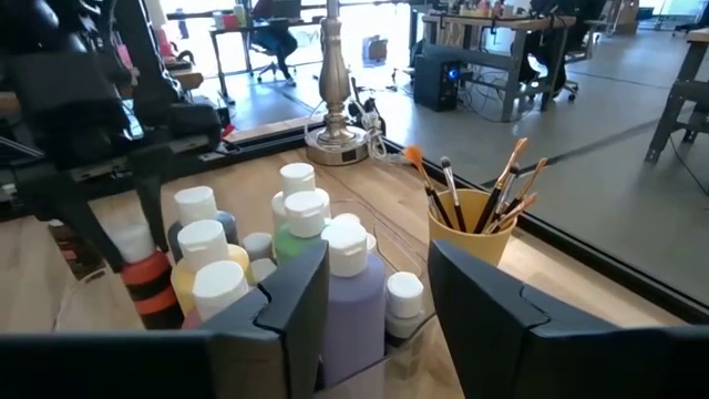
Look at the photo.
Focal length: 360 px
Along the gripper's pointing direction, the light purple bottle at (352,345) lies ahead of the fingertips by 3.2 inches.
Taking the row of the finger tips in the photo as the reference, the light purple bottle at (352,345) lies below it.
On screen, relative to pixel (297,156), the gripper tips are lower.
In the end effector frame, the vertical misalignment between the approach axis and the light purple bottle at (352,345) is 4.4 inches down.
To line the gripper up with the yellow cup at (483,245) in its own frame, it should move 4.0 inches to the right and 3.8 inches down.
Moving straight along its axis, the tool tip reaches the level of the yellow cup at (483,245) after 7.2 inches.
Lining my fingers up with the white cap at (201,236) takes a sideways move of 4.0 inches to the left.
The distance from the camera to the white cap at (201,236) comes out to 8.5 inches.
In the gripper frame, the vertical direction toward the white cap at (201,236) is down.
